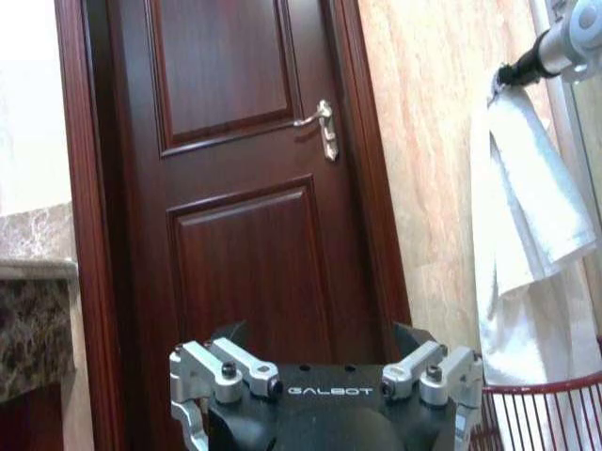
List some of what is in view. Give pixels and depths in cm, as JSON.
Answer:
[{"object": "towel", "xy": [531, 244], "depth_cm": 64.4}]

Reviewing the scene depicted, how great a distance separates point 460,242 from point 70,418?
1051 mm

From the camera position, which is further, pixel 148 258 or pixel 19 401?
pixel 148 258

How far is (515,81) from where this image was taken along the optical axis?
0.67m

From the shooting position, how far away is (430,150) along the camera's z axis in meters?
0.83

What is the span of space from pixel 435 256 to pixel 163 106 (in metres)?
0.86

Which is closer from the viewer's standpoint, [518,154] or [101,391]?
[518,154]

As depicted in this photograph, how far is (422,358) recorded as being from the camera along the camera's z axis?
0.479 ft

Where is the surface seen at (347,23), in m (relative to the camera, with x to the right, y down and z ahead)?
(0.122, -0.438, 0.857)

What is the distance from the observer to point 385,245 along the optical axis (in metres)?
0.80

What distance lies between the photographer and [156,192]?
0.91m

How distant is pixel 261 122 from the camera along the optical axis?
938mm

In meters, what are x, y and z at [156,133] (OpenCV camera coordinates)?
(-0.449, -0.221, 0.929)

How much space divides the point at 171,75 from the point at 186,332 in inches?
23.25

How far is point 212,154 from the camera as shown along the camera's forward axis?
927 mm

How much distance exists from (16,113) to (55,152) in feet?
0.46

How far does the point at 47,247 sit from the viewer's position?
77.9cm

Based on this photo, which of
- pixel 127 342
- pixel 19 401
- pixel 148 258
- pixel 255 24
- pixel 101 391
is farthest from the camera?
pixel 255 24
